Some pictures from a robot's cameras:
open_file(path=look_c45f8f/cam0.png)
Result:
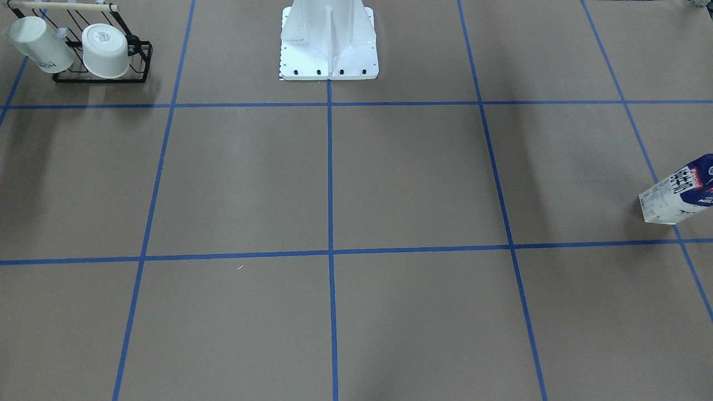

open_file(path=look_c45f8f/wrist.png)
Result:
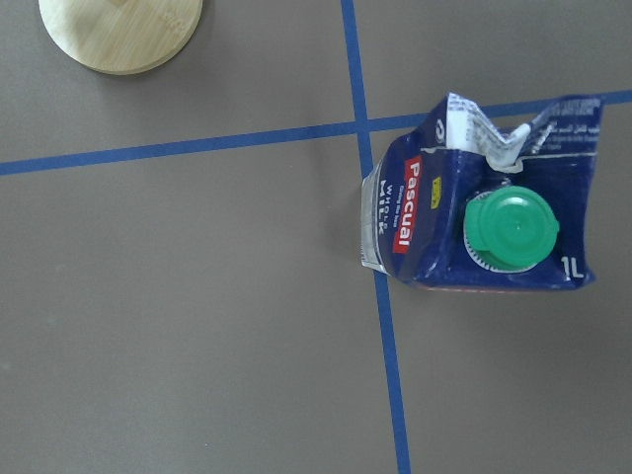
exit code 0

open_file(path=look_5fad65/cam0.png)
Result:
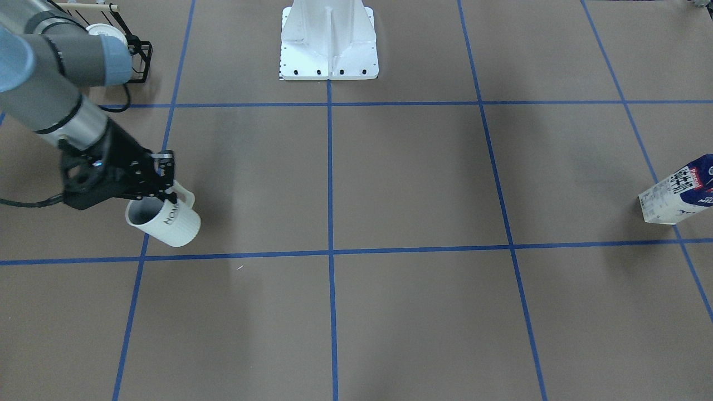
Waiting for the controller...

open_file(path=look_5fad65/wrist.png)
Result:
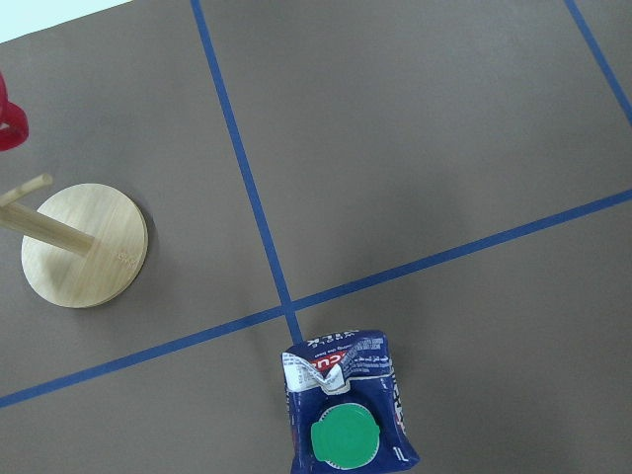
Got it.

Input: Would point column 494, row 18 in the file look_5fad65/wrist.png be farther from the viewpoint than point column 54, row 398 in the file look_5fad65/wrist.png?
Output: Yes
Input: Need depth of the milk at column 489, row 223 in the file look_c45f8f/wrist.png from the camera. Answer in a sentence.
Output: The range from the camera to the milk at column 489, row 223 in the file look_c45f8f/wrist.png is 6.6 inches.
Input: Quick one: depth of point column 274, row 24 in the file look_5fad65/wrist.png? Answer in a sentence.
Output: Relative to the camera, point column 274, row 24 in the file look_5fad65/wrist.png sits at a depth of 20.5 inches.
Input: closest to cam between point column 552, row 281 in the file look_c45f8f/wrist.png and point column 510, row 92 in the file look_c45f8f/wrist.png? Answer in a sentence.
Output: In the depth comparison of point column 552, row 281 in the file look_c45f8f/wrist.png and point column 510, row 92 in the file look_c45f8f/wrist.png, the closer one is point column 552, row 281 in the file look_c45f8f/wrist.png.
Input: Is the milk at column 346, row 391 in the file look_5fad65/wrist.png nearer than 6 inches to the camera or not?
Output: No
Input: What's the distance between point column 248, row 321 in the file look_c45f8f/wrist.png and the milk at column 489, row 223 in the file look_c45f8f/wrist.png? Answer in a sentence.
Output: As the crow flies, point column 248, row 321 in the file look_c45f8f/wrist.png to the milk at column 489, row 223 in the file look_c45f8f/wrist.png is 9.4 inches.
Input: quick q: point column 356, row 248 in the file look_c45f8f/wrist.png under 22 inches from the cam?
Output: Yes
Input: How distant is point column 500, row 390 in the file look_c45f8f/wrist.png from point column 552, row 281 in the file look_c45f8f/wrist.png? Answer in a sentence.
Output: The direct distance between point column 552, row 281 in the file look_c45f8f/wrist.png and point column 500, row 390 in the file look_c45f8f/wrist.png works out to 8.6 inches.
